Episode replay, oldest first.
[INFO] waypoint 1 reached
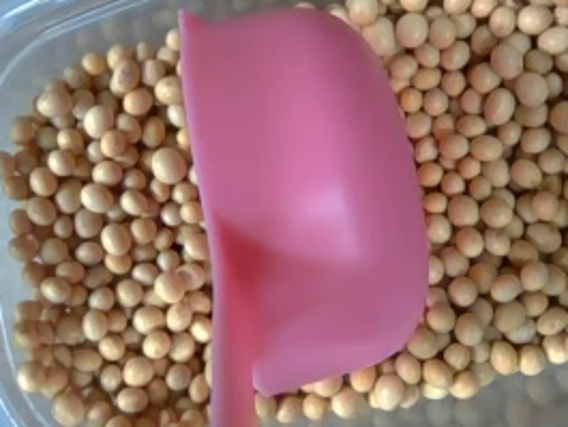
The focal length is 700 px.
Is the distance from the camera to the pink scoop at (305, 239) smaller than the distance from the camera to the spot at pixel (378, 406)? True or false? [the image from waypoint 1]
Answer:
true
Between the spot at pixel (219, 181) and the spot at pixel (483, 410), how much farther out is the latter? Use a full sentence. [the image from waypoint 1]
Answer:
The difference in camera distance, the spot at pixel (483, 410) minus the spot at pixel (219, 181), is 3.7 cm.
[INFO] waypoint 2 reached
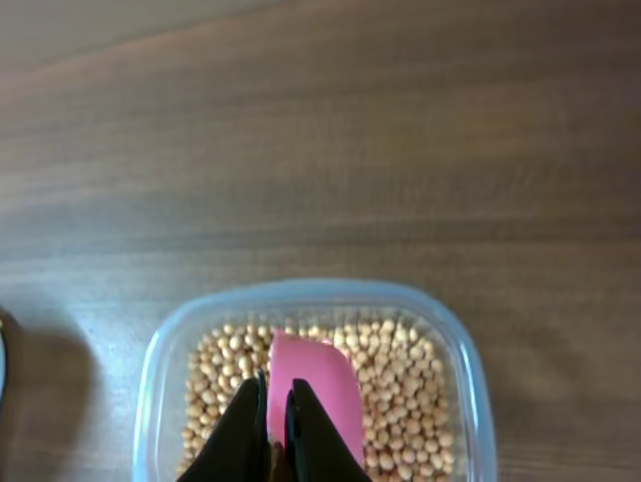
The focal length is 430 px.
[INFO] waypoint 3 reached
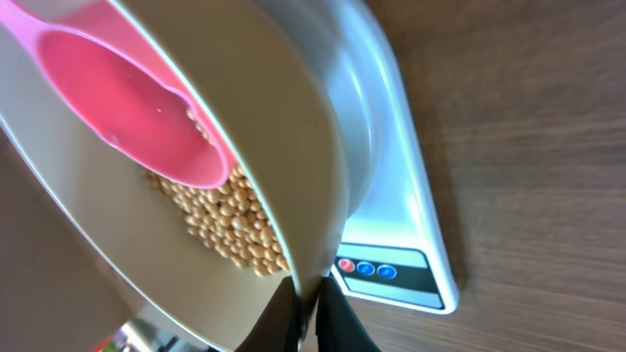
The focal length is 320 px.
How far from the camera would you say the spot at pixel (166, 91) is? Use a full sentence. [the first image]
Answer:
The distance from the camera to the spot at pixel (166, 91) is 15.2 cm.
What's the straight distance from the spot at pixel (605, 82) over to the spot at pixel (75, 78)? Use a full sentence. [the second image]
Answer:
The direct distance between the spot at pixel (605, 82) and the spot at pixel (75, 78) works out to 45.6 cm.
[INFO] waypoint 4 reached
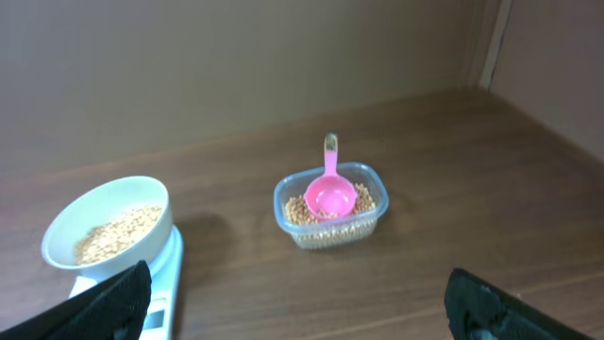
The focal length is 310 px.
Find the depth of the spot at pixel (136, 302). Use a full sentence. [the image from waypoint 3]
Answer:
Measured from the camera, the spot at pixel (136, 302) is 75.7 cm away.
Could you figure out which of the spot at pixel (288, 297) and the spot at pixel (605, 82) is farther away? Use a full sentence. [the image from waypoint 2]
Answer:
Depth comparison of the spot at pixel (288, 297) and the spot at pixel (605, 82): the farther is the spot at pixel (605, 82).
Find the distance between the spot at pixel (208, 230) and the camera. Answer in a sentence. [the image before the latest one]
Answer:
The camera's distance to the spot at pixel (208, 230) comes out to 18.1 cm.
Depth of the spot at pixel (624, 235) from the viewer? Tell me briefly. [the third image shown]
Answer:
The depth of the spot at pixel (624, 235) is 13.0 cm.
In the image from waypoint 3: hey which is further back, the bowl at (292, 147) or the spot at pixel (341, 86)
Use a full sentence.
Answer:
Of the two, the bowl at (292, 147) and the spot at pixel (341, 86), the farther is the spot at pixel (341, 86).
